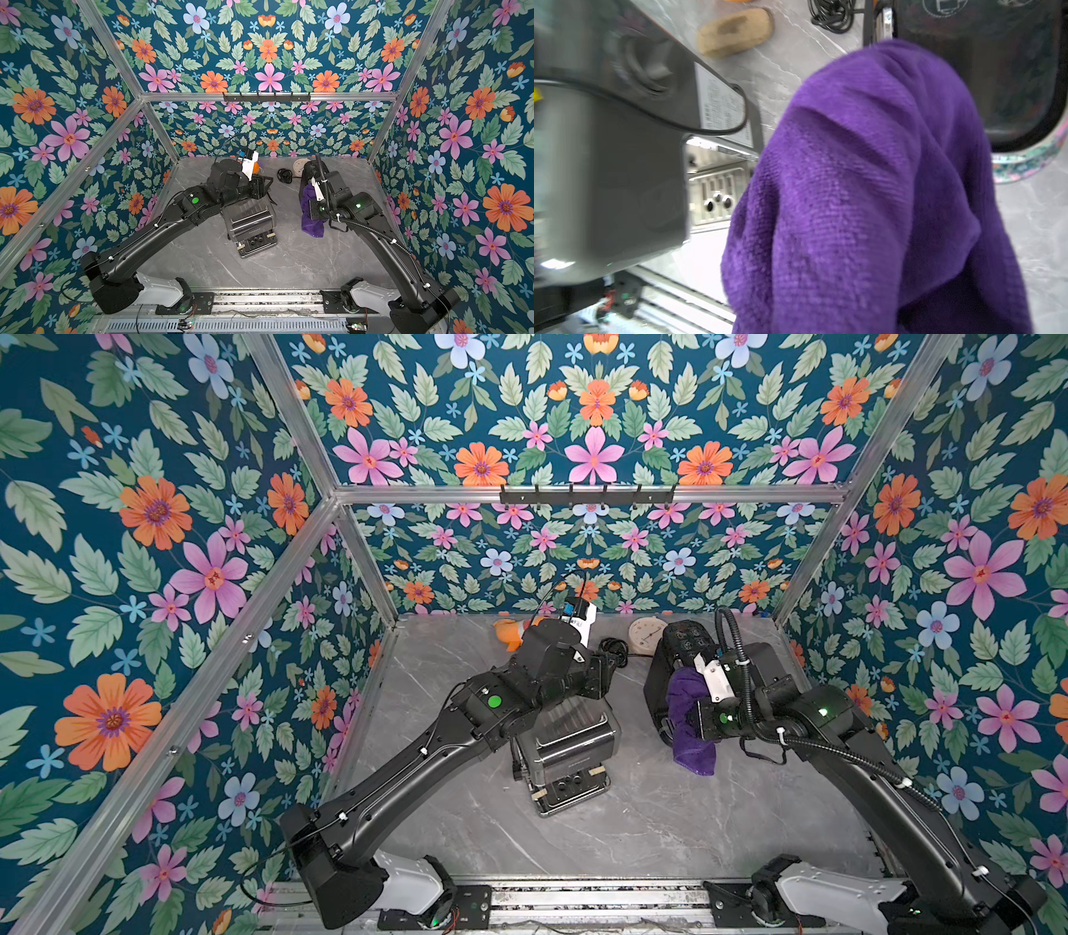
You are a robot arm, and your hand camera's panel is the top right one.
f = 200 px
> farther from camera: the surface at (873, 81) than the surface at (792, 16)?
No.
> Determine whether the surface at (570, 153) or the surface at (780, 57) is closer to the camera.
I'd say the surface at (570, 153).
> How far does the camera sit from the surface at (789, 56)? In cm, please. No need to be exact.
Depth: 40 cm.
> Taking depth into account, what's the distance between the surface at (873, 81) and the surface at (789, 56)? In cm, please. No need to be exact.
I get 38 cm.
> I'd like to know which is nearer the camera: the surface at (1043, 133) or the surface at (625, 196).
It's the surface at (1043, 133).
